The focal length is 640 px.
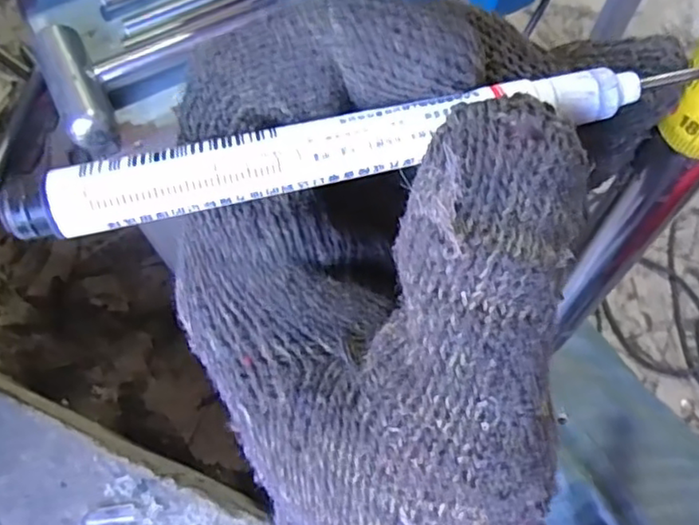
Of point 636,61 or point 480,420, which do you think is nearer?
point 480,420

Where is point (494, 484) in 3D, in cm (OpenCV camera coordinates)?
(2.5, 3.8, 11.0)

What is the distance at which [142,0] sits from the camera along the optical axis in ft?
1.766

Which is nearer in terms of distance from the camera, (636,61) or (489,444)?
(489,444)

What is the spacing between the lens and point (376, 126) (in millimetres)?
110

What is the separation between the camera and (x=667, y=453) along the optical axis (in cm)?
40.3

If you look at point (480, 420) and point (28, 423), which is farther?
point (28, 423)

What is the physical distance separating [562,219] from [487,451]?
0.041m

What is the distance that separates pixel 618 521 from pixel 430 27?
348 mm

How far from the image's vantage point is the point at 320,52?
0.110 meters

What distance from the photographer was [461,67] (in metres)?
0.110

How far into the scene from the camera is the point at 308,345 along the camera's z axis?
0.121 m

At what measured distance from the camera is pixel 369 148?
0.362ft

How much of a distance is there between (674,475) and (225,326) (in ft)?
1.210

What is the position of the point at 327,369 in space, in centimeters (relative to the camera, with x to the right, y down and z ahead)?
(-0.4, 2.0, 12.0)

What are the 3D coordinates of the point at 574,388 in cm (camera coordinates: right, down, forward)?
(14.7, 8.2, 42.2)

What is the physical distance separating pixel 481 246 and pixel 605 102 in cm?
3.9

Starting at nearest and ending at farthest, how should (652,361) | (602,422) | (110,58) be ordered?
(602,422)
(110,58)
(652,361)

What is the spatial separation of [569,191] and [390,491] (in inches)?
2.42

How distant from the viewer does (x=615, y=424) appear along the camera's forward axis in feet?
1.337

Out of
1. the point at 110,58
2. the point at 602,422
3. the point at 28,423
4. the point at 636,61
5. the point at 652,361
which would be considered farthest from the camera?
the point at 652,361

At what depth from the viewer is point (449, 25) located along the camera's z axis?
109 mm
